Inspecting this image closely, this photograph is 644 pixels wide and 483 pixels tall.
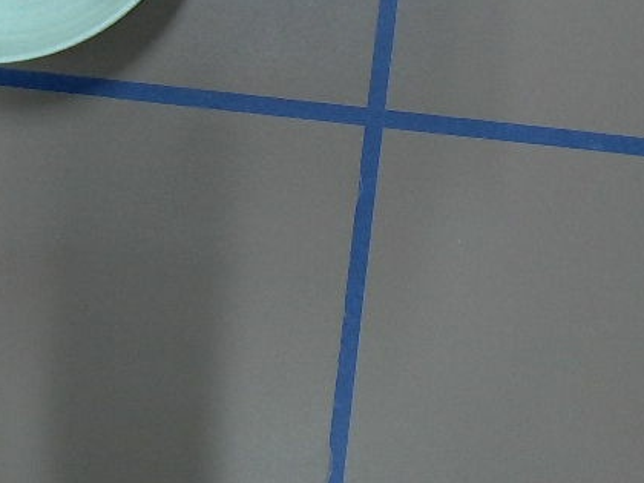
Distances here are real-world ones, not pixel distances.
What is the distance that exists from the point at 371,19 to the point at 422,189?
0.323 ft

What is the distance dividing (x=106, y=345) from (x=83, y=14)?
181mm

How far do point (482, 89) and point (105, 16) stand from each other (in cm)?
20.7

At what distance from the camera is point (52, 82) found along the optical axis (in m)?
0.39

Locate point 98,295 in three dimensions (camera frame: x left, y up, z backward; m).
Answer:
(0.124, -0.030, -0.387)

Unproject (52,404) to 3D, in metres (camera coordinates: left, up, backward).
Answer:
(0.149, -0.090, -0.386)

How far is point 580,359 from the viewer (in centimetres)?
40.0

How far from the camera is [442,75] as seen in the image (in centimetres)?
39.5

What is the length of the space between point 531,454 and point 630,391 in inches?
2.57

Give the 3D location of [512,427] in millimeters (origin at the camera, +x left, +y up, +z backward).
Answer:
(-105, -103, -398)

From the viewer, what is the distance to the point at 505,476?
39.8cm

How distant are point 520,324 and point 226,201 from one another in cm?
17.7

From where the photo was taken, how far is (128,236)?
0.39m

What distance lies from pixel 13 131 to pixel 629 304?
0.35 meters

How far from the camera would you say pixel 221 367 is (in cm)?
39.1

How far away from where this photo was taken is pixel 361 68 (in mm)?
393

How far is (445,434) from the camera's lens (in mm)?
397

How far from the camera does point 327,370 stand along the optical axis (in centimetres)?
39.3
